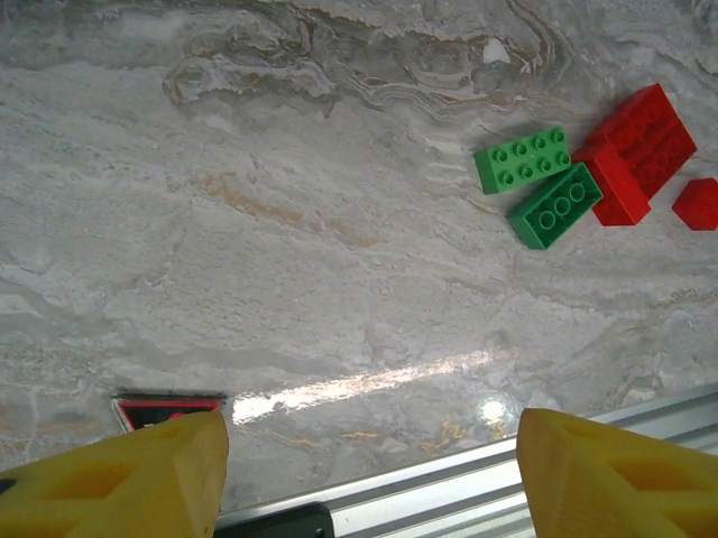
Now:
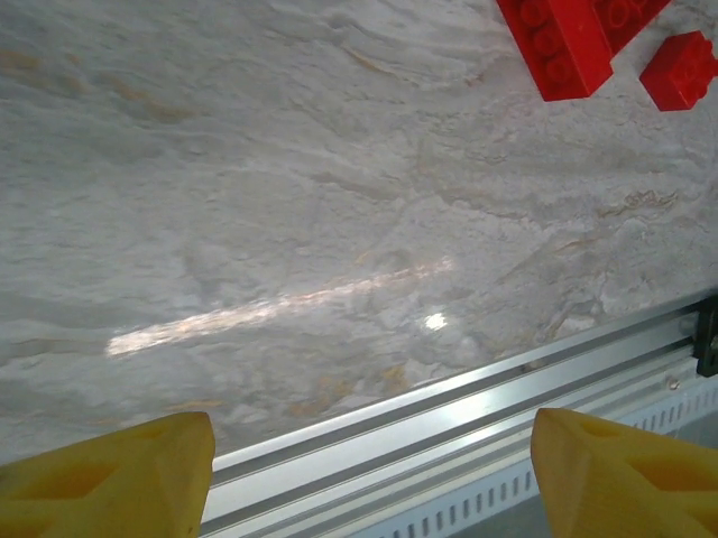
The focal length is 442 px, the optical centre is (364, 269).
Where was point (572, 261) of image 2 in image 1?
[631, 343]
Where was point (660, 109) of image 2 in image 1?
[691, 229]
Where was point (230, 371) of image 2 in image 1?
[384, 412]
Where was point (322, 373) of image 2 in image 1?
[445, 419]
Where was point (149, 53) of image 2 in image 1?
[358, 207]
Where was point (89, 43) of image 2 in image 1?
[328, 204]
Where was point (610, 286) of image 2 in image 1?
[666, 364]
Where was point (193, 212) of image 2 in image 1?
[372, 301]
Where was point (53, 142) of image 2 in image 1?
[302, 259]
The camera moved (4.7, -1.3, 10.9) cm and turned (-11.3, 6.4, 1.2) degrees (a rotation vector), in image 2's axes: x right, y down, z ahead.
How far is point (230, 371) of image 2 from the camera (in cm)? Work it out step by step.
In image 1: (384, 412)
Lens distortion: small
Without the rotation = (384, 412) rotated by (11.3, -6.4, -1.2) degrees = (337, 320)
Shift in x = 337 - 230 = 107 px
Pixels from centre = 337 - 364 = -27 px
Depth = (focal length * move right - pixels from centre * move ahead) / shift = (442 * 4.7 - (-27) * 10.9) / 107 = (2077.4 - (-294.3)) / 107 = 2371.7 / 107 = 22.2 cm
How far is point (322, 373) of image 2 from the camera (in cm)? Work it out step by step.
In image 1: (445, 419)
Lens distortion: small
Without the rotation = (445, 419) rotated by (11.3, -6.4, -1.2) degrees = (394, 324)
Shift in x = 394 - 322 = 72 px
Pixels from centre = 394 - 364 = 30 px
Depth = (focal length * move right - pixels from centre * move ahead) / shift = (442 * 4.7 - 30 * 10.9) / 72 = (2077.4 - 327) / 72 = 1750.4 / 72 = 24.3 cm
